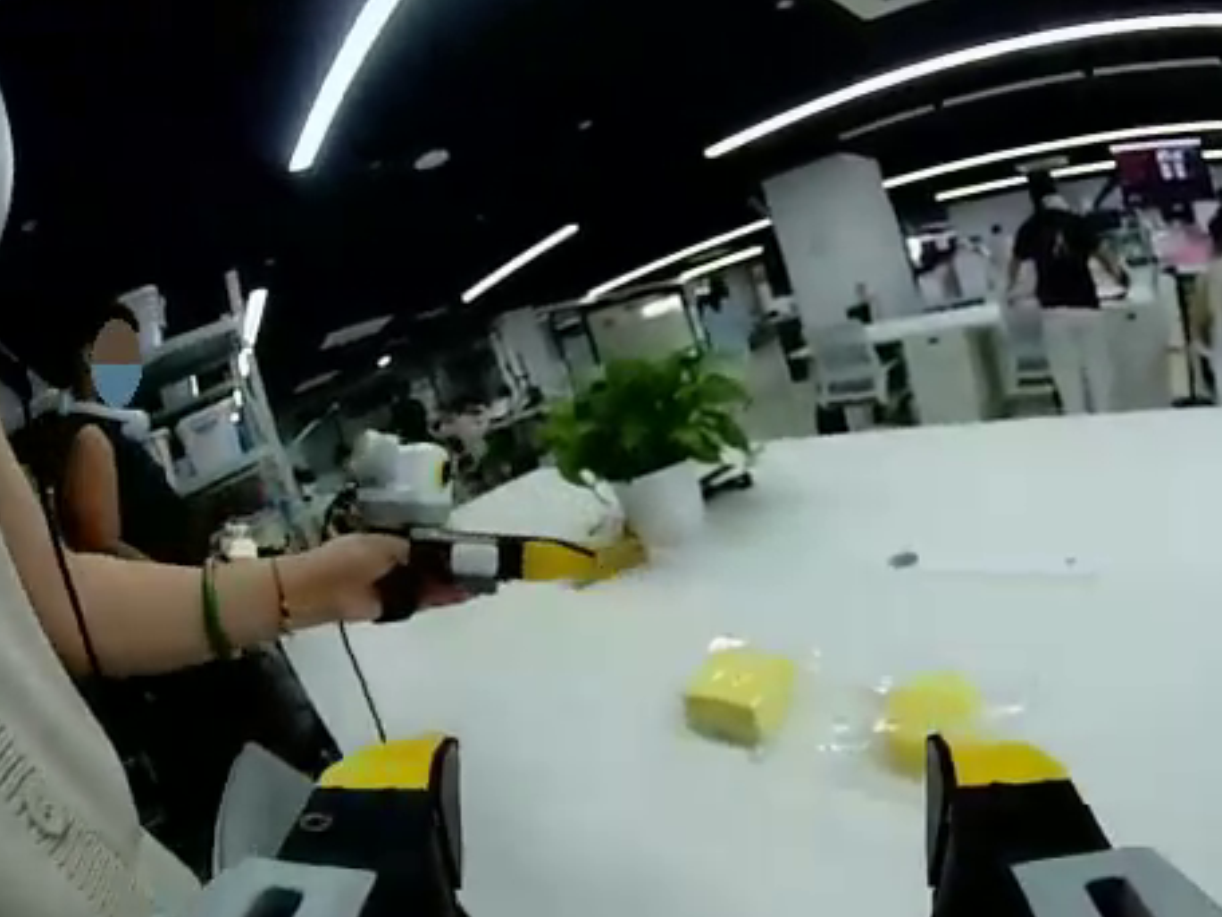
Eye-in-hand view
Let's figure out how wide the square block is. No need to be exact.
9 cm
